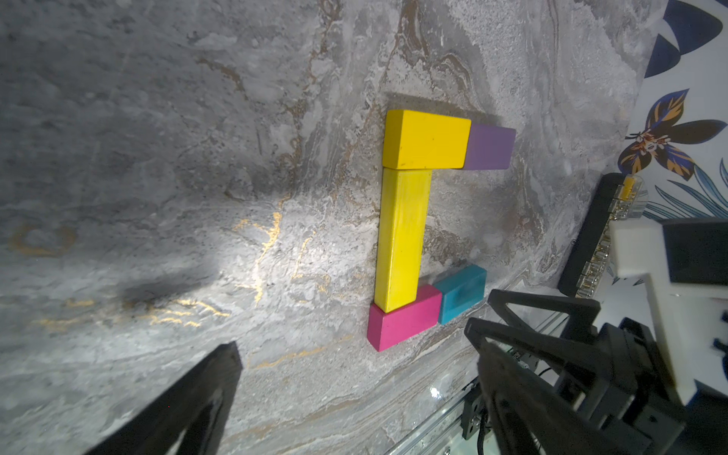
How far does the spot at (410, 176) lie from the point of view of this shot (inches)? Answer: Approximately 6 in.
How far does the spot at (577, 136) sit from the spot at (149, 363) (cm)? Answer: Approximately 43 cm.
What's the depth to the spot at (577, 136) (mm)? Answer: Approximately 303 mm.
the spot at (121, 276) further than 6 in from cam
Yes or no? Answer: No.
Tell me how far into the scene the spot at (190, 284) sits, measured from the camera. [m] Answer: Approximately 0.11 m.
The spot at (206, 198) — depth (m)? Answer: Approximately 0.11 m.
